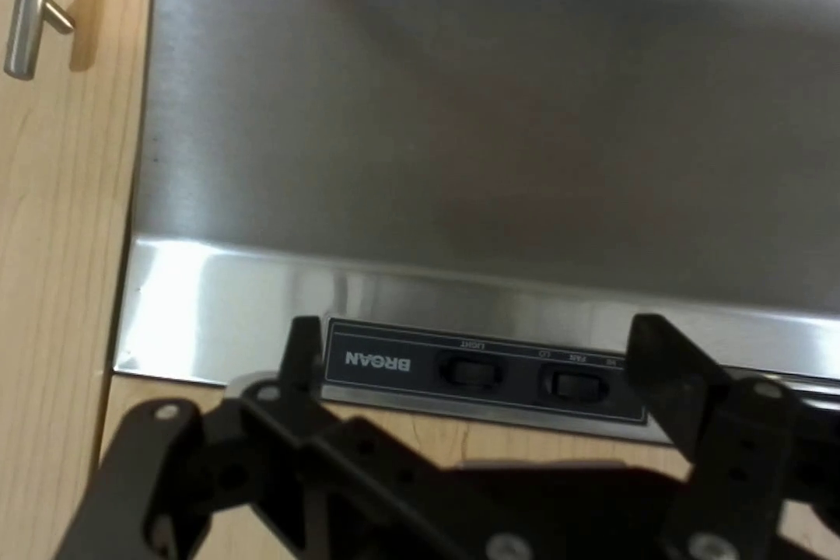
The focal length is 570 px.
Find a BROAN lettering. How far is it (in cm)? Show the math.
Pixel: (383, 362)
Endpoints: (345, 357), (410, 365)
Size in the image = sqrt((410 - 345)**2 + (365 - 357)**2) = 65 px
True size ~ 2.9 cm
Distance = focal length * true size / size in the image = 570 * 2.9 / 65 = 25.4 cm
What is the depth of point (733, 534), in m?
0.071
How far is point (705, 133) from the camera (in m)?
0.161
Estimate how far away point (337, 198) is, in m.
0.214
